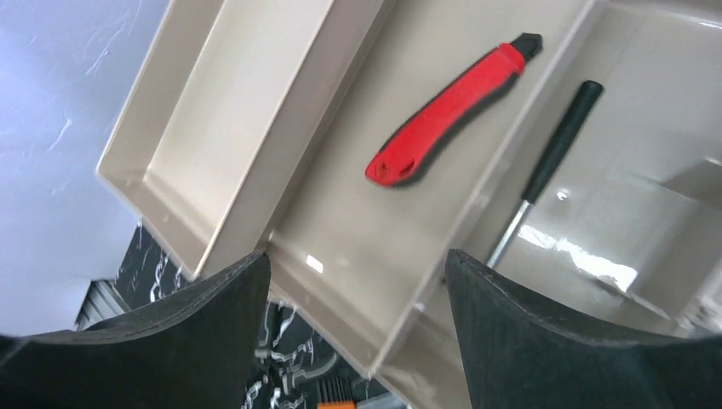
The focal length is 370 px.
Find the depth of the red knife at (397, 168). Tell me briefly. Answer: Roughly 28.4 cm from the viewpoint.
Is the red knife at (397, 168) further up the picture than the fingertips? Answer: Yes.
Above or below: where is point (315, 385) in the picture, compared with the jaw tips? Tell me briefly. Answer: In the picture, point (315, 385) is below the jaw tips.
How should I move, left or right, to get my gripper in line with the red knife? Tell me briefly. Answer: From what I can see, right.
